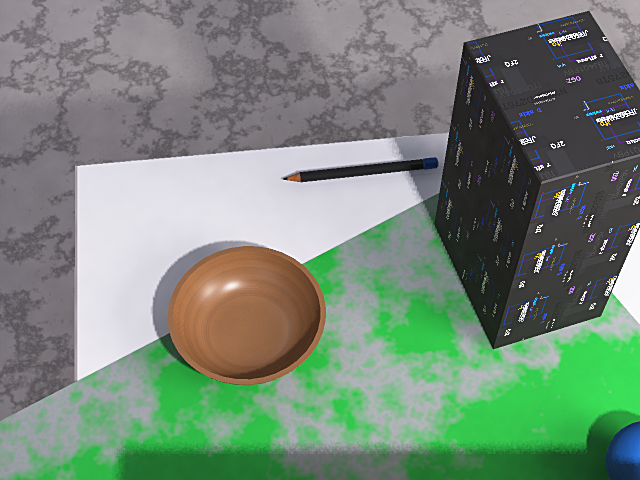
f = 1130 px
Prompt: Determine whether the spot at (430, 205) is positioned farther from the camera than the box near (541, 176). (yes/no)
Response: yes

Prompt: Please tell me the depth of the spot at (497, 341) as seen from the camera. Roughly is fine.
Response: 63cm

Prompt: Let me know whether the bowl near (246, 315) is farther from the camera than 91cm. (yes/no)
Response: no

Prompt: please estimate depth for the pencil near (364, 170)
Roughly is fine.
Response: 70cm

